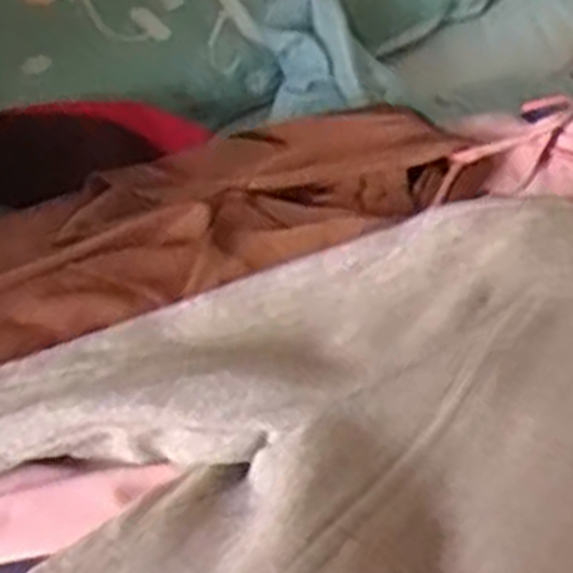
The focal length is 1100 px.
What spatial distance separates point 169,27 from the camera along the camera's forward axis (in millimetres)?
1187

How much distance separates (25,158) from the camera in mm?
1166

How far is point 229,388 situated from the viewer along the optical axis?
23.33 inches

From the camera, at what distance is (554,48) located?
116.3cm

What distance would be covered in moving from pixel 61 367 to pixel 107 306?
0.088 meters

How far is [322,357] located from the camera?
613mm

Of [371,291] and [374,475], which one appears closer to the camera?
[374,475]

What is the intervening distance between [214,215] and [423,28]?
0.467 m

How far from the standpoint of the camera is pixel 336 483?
54.1 cm

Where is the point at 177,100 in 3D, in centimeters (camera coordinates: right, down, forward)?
(-11.3, -19.5, 116.0)

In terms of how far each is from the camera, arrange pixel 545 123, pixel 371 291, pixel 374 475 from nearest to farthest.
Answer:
pixel 374 475 < pixel 371 291 < pixel 545 123

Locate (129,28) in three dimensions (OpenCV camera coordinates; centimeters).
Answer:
(-16.7, -27.7, 119.1)

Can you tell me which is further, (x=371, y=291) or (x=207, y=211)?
(x=207, y=211)

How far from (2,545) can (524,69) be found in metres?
0.757

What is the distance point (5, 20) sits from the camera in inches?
46.10

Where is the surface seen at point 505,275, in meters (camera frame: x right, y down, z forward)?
(0.119, -0.006, 0.594)

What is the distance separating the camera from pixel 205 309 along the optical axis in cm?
71.8

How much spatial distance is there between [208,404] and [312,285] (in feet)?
0.399

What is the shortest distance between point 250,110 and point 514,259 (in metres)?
0.624

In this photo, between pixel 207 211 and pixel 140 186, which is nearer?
pixel 207 211

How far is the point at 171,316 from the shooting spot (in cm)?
72.9

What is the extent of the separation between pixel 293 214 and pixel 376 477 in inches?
13.76

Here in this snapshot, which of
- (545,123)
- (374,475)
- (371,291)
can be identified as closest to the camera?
(374,475)
